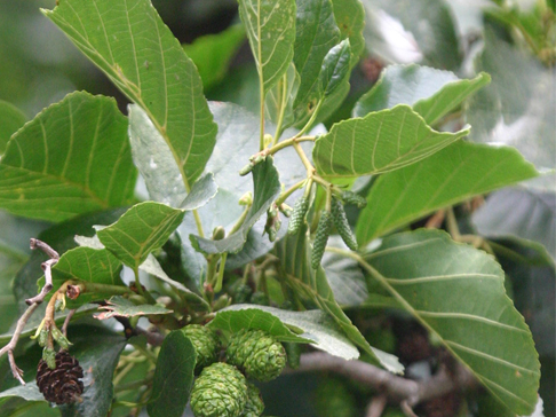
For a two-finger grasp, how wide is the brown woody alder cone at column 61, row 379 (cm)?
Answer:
1.4 centimetres
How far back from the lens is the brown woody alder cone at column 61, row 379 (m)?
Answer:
0.352 metres
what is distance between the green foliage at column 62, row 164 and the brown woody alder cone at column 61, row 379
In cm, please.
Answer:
9.2 centimetres
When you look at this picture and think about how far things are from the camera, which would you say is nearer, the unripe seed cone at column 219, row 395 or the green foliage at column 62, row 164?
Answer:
the unripe seed cone
